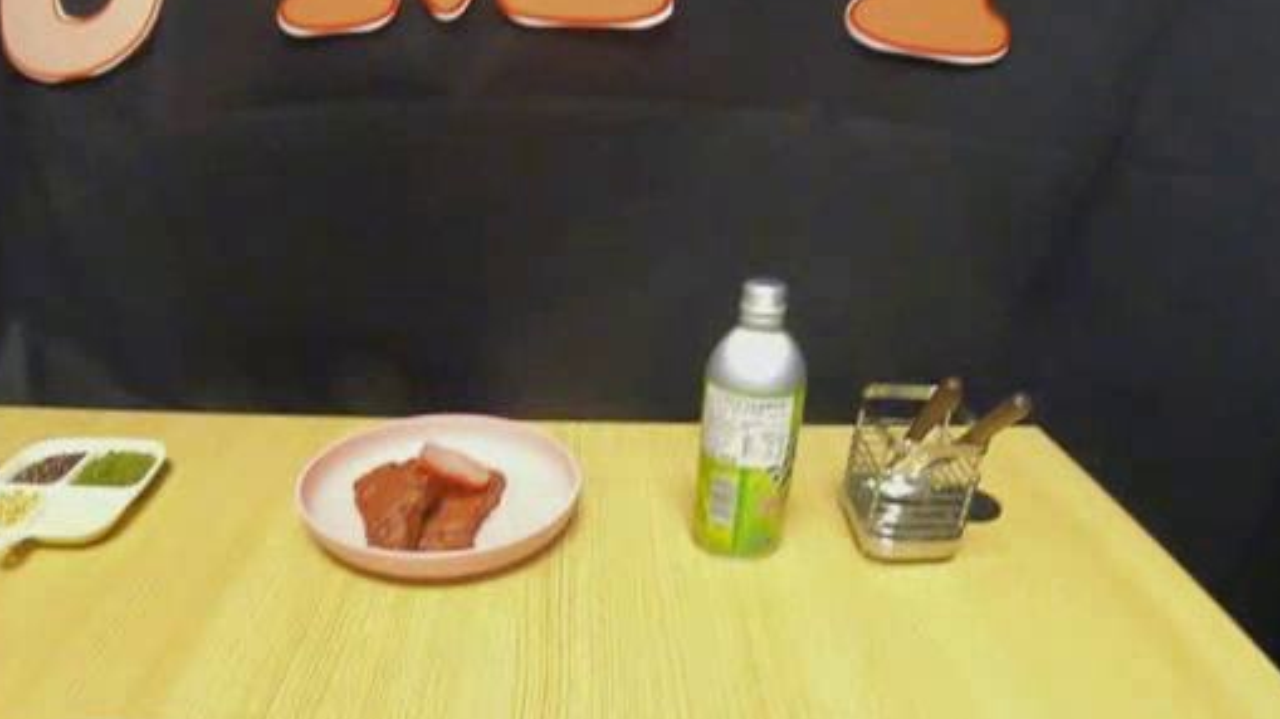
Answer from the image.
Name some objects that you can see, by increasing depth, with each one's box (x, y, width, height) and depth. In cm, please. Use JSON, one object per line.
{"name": "green white bottle", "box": [694, 279, 111, 279], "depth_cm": 48.3}
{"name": "red meat piece", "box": [355, 460, 85, 91], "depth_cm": 53.9}
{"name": "pink plate", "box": [297, 415, 284, 166], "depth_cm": 60.4}

